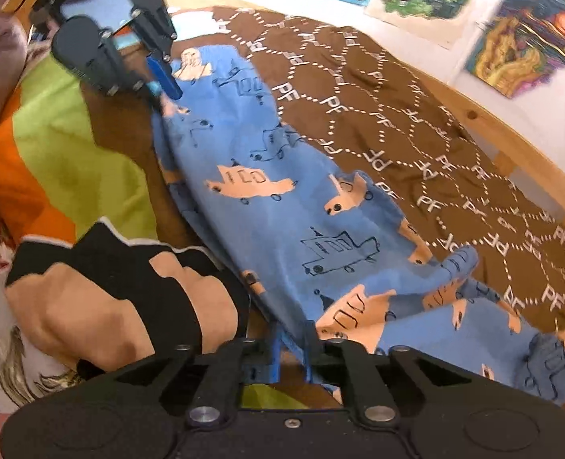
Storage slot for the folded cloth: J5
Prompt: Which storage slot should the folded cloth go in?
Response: Slot J5

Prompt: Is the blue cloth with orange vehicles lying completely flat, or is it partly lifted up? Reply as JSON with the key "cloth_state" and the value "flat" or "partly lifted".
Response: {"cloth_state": "partly lifted"}

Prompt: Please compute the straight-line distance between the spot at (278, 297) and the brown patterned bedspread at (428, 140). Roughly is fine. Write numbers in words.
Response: Forty-one centimetres

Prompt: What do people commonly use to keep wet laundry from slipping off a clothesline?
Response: Clothes pegs

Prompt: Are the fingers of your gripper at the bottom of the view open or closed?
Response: Slightly open

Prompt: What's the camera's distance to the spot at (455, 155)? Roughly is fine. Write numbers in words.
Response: Forty-five centimetres

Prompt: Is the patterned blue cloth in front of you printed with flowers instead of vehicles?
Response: No, it is printed with vehicles.

